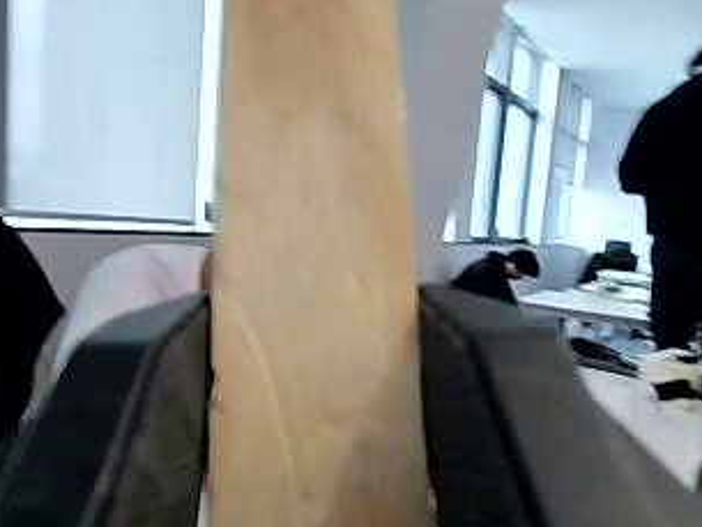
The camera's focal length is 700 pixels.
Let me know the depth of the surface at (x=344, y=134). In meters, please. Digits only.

0.099

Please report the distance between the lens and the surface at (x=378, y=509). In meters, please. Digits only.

0.082

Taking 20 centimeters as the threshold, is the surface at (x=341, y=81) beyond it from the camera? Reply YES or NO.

NO

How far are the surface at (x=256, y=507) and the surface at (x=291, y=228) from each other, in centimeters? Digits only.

3.6

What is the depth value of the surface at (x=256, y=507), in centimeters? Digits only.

8.1

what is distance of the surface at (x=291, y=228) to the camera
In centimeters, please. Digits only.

9.3

